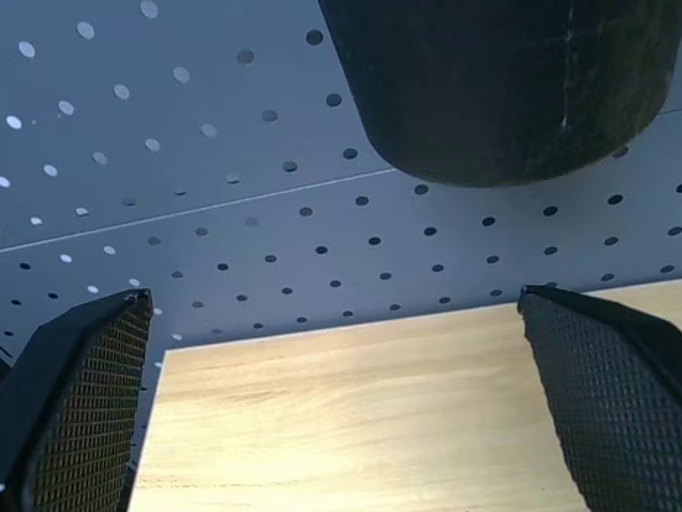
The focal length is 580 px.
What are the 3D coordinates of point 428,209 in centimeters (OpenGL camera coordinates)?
(3.4, 1.8, -23.4)

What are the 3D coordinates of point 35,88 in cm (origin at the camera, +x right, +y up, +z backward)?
(-10.7, 5.9, -19.3)

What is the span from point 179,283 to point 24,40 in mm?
126

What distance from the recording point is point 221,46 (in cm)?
18.2

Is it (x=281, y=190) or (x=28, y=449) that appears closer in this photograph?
(x=28, y=449)

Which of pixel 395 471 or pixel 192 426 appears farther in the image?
pixel 192 426

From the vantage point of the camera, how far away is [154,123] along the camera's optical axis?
0.204m

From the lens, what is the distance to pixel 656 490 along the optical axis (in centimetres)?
7.1

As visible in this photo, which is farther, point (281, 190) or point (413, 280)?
point (413, 280)

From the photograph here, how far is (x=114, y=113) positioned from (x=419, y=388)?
0.165 metres

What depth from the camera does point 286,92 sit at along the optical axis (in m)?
0.195

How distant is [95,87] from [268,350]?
0.496 feet

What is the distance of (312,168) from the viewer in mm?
220

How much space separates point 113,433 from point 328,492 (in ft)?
0.564

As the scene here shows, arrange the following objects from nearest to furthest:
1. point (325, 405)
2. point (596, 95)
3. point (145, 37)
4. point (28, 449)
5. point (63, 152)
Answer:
point (28, 449) → point (596, 95) → point (145, 37) → point (63, 152) → point (325, 405)

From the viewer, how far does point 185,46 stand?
0.182 metres

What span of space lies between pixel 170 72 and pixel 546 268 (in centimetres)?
17.4

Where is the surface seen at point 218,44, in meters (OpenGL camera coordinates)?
(-0.039, 0.068, -0.182)

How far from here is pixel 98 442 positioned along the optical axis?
7.2 centimetres

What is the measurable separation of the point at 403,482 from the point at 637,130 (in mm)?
161

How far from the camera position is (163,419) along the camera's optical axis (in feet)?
0.907

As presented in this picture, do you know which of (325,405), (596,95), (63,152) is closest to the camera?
(596,95)

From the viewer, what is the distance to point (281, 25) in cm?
17.8
